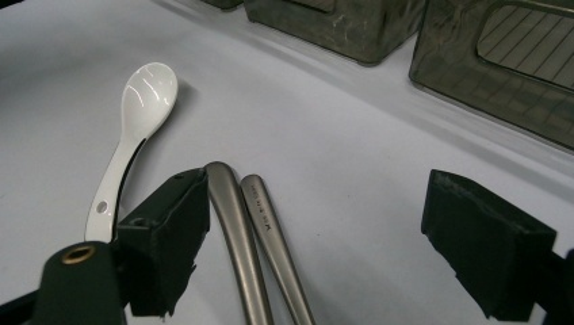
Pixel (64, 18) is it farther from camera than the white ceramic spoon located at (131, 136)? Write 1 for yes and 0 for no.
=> 1
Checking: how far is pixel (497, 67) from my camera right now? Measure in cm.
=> Its depth is about 14.9 cm.
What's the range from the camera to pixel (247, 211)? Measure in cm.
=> Close to 15.2 cm.
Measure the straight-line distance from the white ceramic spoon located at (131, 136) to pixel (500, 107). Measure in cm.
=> 21.7 cm
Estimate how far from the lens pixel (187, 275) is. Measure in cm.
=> It's roughly 7.5 cm from the lens.
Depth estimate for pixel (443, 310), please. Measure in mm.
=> Close to 114 mm.
